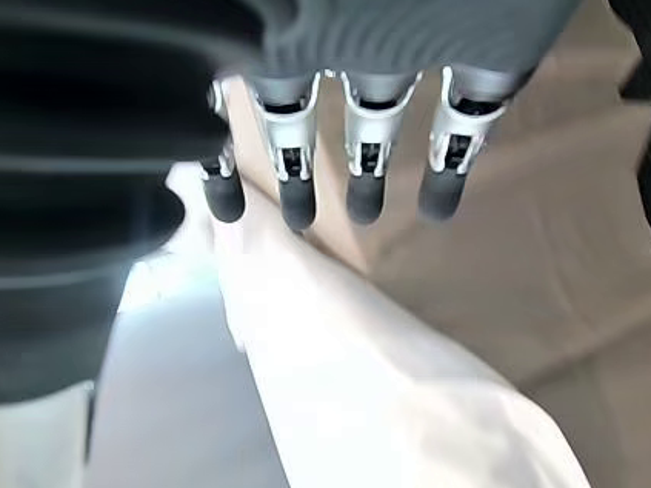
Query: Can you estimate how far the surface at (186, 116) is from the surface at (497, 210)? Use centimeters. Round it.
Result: 49 cm
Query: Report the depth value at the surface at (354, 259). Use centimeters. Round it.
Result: 46 cm
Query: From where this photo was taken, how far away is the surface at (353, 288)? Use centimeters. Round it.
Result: 46 cm
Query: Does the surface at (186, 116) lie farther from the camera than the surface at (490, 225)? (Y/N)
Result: N
